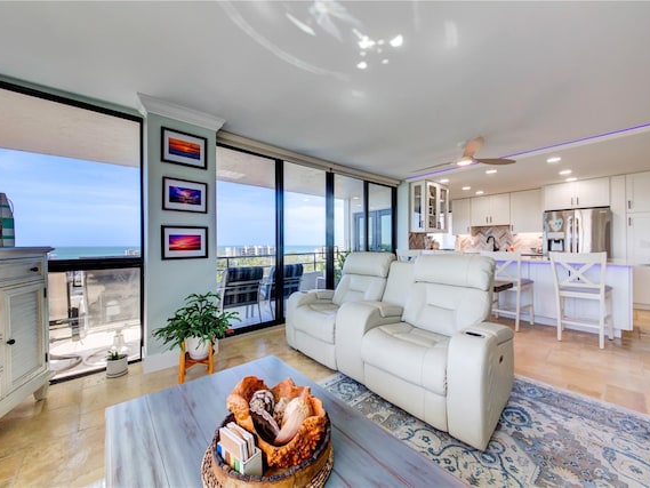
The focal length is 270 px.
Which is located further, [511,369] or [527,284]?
[527,284]

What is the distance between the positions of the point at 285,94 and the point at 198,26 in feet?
2.71

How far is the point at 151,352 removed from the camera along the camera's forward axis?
2340 millimetres

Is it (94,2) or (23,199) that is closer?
(94,2)

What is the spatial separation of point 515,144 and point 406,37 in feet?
8.91

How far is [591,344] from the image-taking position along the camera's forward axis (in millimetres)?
3008

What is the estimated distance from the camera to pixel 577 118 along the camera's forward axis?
2.76 m

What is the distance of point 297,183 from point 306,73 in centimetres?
221

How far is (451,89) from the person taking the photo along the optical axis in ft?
7.25

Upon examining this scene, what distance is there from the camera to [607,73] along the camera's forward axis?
80.0 inches

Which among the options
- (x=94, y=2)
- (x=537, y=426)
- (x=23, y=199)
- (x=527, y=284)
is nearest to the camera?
(x=94, y=2)

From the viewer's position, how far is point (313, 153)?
12.5 ft

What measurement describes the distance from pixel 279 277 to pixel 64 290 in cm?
213

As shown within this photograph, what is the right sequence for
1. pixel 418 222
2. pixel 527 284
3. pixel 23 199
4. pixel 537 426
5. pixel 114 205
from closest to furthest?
pixel 537 426 → pixel 23 199 → pixel 114 205 → pixel 527 284 → pixel 418 222

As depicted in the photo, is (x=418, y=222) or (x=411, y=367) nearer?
(x=411, y=367)

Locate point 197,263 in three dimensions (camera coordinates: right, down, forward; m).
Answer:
(-1.30, 0.19, 2.62)

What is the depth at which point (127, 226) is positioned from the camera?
2.52 metres

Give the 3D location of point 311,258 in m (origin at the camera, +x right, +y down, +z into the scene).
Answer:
(-0.23, 0.24, 4.28)

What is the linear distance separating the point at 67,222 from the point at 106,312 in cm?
91

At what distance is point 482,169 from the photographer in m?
4.47

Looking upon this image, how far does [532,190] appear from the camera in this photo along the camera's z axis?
6.03 m

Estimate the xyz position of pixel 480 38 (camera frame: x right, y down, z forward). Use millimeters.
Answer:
(941, -1253, 1657)

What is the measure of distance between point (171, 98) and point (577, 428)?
3.79 m
